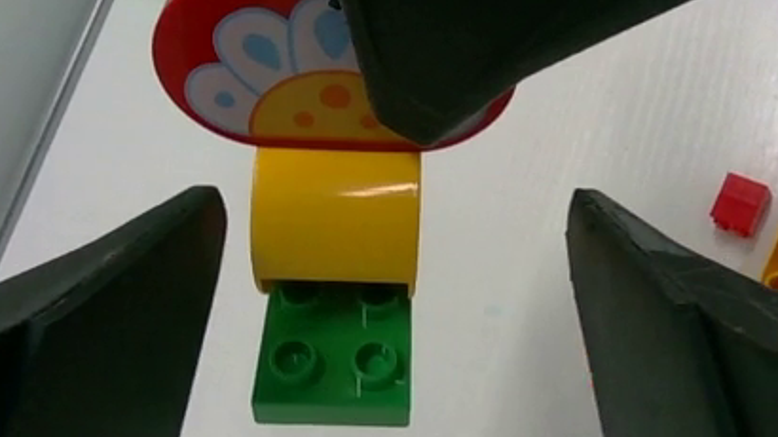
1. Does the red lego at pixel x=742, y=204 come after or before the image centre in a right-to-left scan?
Before.
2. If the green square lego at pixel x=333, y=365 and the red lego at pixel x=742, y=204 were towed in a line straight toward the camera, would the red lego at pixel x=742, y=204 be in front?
No.
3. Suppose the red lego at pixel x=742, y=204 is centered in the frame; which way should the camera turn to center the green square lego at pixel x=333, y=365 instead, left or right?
Left.
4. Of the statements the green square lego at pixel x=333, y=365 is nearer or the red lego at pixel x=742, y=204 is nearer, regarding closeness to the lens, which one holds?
The green square lego is nearer.
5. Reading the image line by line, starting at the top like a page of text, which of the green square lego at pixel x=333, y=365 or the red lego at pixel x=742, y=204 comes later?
The green square lego.
